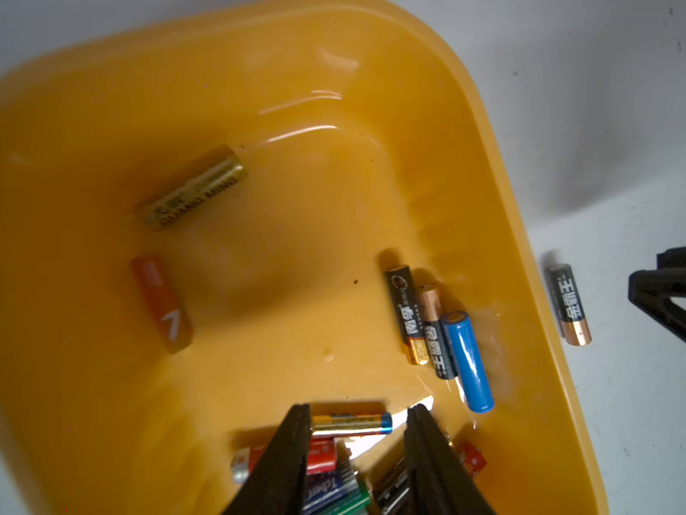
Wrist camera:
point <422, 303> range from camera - 15 centimeters
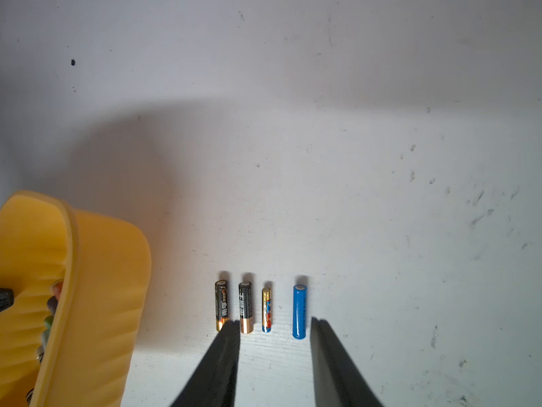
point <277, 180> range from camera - 23 centimeters
